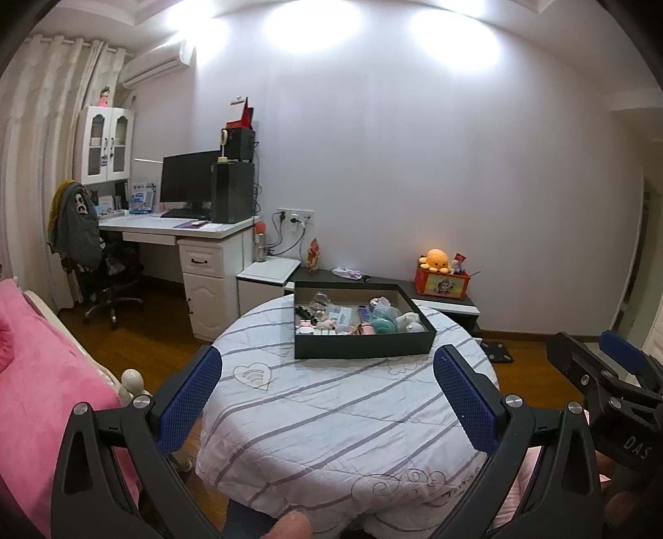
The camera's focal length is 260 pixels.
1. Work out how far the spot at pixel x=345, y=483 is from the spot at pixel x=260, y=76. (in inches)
79.2 in
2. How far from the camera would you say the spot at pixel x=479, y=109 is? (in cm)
120.2 cm
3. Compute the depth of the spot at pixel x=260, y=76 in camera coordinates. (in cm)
134.1 cm
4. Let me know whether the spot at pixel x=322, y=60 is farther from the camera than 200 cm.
No
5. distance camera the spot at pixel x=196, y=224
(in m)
1.332 m
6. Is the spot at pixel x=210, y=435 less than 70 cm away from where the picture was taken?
Yes
